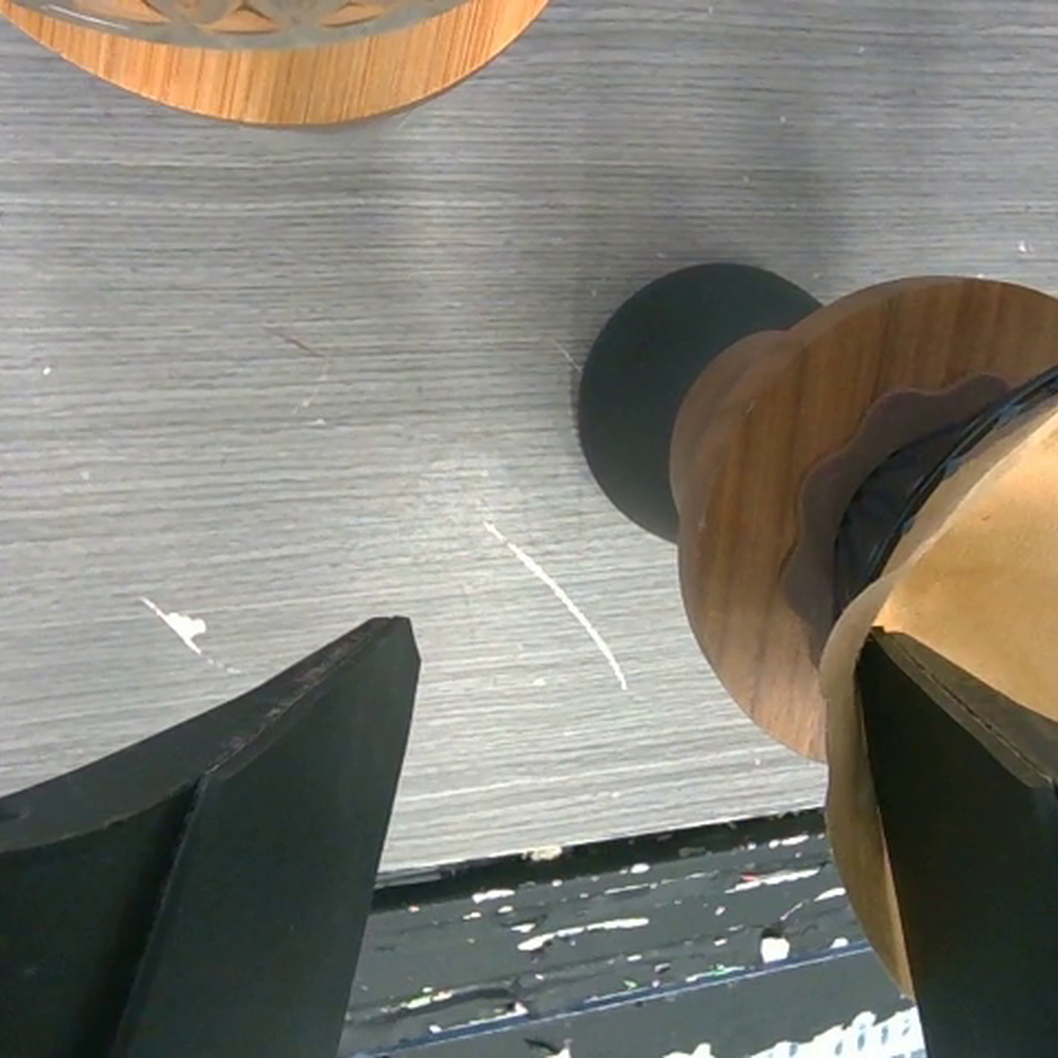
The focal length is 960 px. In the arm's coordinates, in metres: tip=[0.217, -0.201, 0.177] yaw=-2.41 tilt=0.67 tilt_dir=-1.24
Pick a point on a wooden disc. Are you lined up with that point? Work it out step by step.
Wooden disc: at (355, 78)
Spot straight below the gripper: (483, 462)
Offset right in the image ≈ -0.035 m
Offset up in the image ≈ 0.084 m
Image right, in the arm's axes = (cos(yaw), sin(yaw)) = (cos(-2.41), sin(-2.41)) = (-0.744, -0.668)
Image up, in the arm's axes = (-sin(yaw), cos(yaw)) = (0.668, -0.744)
Move = offset right × image right + offset up × image up = -0.035 × (-0.744, -0.668) + 0.084 × (0.668, -0.744) = (0.082, -0.039) m
Goal = tip + move = (0.217, -0.201) + (0.082, -0.039) = (0.299, -0.240) m
Distance to move = √(0.082² + (-0.039)²) = 0.091 m
Lined up (within 0.02 m)? 0.091 ≥ 0.02, so no
